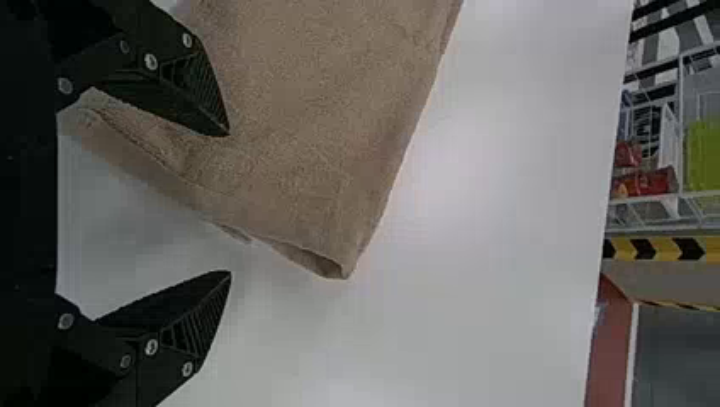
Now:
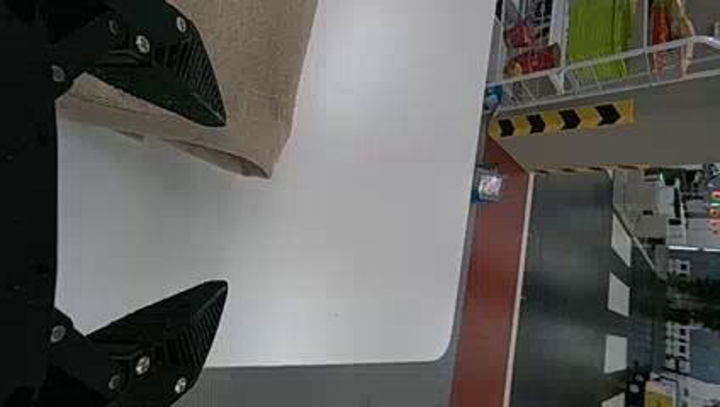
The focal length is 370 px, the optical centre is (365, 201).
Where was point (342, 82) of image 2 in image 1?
[445, 224]
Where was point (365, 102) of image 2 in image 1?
[470, 247]
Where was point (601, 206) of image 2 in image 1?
out of view
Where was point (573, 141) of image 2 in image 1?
[696, 276]
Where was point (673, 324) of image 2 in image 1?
out of view
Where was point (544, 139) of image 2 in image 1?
[655, 269]
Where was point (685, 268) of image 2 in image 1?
out of view
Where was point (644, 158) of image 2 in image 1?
out of view
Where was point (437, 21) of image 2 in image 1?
[552, 155]
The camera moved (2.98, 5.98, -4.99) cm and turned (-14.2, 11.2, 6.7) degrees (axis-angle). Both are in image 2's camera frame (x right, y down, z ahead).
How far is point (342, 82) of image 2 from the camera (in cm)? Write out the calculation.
Same point in image 1: (445, 224)
Lens distortion: small
Corrected for the turn = (445, 224) rotated by (14.2, -11.2, -6.7) degrees = (369, 127)
Shift in y = 127 - 82 = 45 px
Pixels from centre = 127 - 201 = -74 px
Depth = (focal length · move down - pixels from centre · move ahead) / shift = (370 · 5.98 - (-74) · (-4.99)) / 45 = (2212.6 - 369.26) / 45 = 1843.34 / 45 = 41.0 cm
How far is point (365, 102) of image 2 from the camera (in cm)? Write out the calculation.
Same point in image 1: (470, 247)
Lens distortion: small
Corrected for the turn = (470, 247) rotated by (14.2, -11.2, -6.7) degrees = (394, 147)
Shift in y = 147 - 102 = 45 px
Pixels from centre = 147 - 201 = -54 px
Depth = (focal length · move down - pixels from centre · move ahead) / shift = (370 · 5.98 - (-54) · (-4.99)) / 45 = (2212.6 - 269.46) / 45 = 1943.14 / 45 = 43.2 cm
